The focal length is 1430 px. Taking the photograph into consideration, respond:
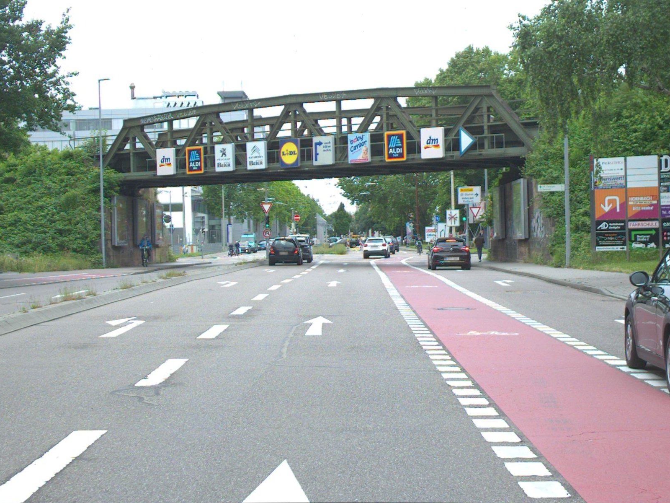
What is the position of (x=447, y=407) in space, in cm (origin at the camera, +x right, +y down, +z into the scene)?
(97, 134, 1249)

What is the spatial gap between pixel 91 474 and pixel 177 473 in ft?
1.79

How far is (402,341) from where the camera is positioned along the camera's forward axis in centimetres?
1964

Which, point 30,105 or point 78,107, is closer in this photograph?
point 30,105

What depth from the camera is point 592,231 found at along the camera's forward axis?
188 feet

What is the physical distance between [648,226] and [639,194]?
1.20 meters

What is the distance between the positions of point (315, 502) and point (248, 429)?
119 inches

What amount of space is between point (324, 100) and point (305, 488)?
218ft

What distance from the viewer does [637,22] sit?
3560cm

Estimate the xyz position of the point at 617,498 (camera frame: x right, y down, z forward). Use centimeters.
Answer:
(165, 143, 838)

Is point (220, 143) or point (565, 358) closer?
point (565, 358)

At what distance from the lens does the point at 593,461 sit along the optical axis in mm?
9541

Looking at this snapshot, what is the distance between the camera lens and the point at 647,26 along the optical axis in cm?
3562

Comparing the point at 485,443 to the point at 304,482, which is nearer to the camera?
the point at 304,482

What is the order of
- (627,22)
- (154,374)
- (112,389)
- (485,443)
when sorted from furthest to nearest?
(627,22) → (154,374) → (112,389) → (485,443)

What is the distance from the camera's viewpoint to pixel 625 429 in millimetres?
11109

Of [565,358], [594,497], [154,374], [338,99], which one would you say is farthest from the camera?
[338,99]

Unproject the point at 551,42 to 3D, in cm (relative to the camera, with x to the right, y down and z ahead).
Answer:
(564, -541, 3735)

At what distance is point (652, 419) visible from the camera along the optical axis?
11678mm

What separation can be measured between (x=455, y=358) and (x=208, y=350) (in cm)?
328

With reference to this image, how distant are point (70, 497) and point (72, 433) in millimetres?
2730

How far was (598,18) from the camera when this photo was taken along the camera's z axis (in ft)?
122

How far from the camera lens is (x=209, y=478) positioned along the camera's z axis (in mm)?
9036
